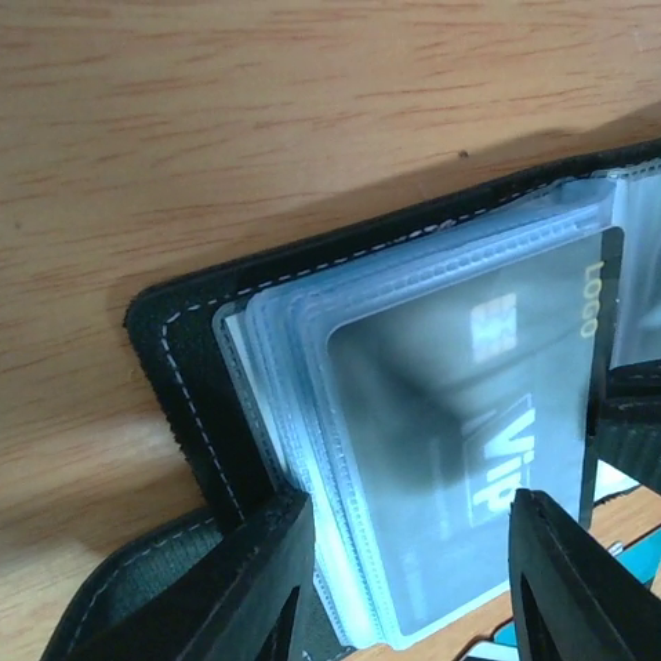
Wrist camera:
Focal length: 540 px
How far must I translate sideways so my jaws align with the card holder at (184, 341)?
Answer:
It's 31 mm left.
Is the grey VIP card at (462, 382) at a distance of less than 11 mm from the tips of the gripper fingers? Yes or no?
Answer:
No
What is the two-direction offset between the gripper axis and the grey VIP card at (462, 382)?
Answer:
It's 8 mm right and 24 mm up in the gripper's frame.
